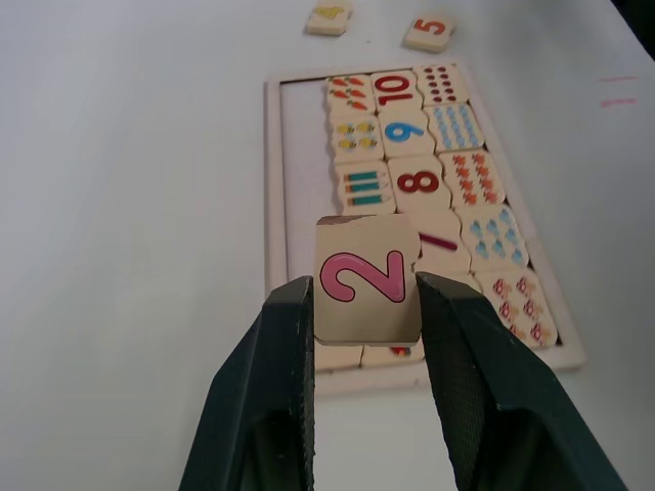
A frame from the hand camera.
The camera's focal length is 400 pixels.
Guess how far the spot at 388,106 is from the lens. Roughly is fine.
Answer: 24 cm
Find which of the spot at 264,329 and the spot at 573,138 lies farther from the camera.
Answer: The spot at 573,138
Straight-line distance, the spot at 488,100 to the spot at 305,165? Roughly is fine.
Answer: 12 cm
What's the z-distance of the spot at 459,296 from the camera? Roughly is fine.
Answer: 8 cm
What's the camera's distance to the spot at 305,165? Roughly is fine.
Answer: 22 cm
